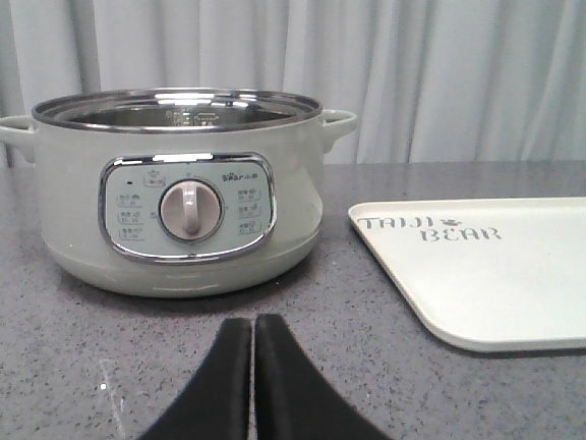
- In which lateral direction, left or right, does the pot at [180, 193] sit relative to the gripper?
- Easy: left.
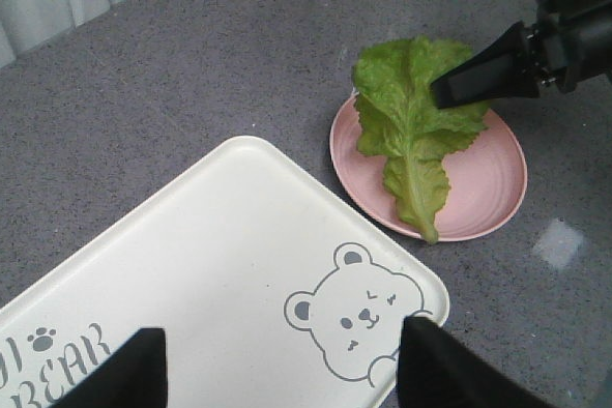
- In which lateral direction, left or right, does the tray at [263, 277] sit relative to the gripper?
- Easy: left.
